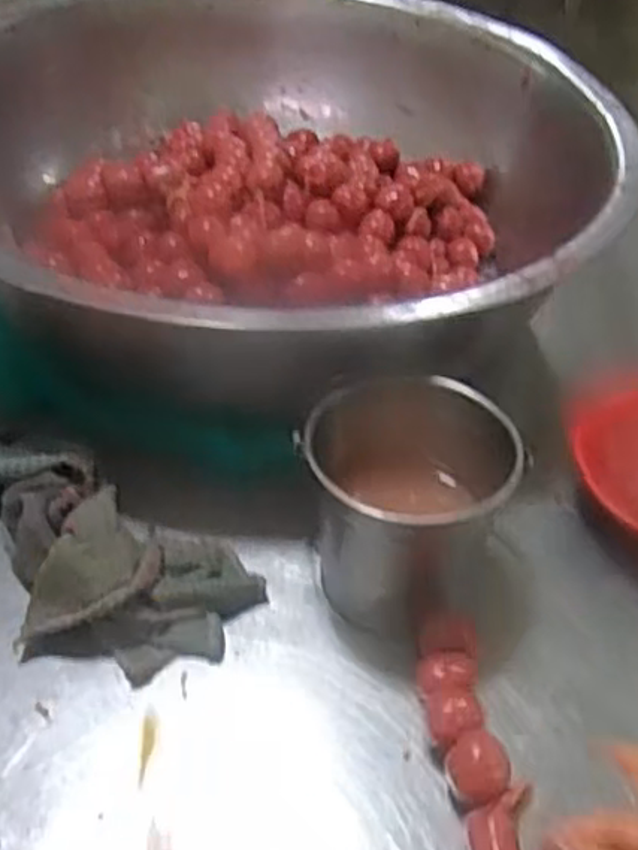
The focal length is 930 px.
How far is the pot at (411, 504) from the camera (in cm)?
63.3
